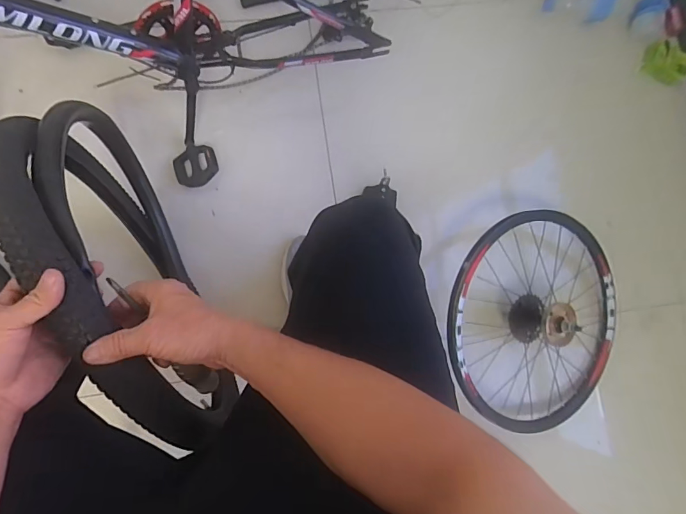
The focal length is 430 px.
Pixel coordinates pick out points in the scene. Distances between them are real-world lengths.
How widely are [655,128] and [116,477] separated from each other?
1.222m

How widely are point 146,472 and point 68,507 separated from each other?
0.080 meters

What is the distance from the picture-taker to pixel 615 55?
1097 millimetres

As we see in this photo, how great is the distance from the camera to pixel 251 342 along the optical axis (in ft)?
1.238

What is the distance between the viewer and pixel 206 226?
93.8 cm

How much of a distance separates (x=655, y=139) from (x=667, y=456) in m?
0.871

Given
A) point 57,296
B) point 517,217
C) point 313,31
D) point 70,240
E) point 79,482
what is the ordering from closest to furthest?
point 57,296 < point 70,240 < point 79,482 < point 517,217 < point 313,31

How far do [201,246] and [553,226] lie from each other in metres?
0.749

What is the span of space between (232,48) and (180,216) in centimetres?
37.5

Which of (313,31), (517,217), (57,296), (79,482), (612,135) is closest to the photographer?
(57,296)

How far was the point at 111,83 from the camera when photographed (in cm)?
88.7

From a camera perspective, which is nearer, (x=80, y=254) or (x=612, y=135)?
(x=80, y=254)

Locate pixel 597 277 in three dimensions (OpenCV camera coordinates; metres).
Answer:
(0.560, 0.045, 0.999)

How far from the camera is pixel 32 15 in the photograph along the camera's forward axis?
0.623m

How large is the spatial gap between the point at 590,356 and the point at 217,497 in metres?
0.859

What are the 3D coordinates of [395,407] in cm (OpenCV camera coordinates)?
(3.8, 11.2, 32.4)

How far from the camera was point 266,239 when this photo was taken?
956 mm

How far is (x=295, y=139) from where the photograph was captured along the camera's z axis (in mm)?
972

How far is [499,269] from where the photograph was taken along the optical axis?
868mm

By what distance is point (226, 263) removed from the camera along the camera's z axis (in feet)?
3.105

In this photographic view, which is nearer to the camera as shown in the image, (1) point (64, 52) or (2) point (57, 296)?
(2) point (57, 296)

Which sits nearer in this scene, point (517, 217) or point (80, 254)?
point (80, 254)

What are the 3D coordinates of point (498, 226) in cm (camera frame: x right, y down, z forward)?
(30.8, -6.1, 88.4)
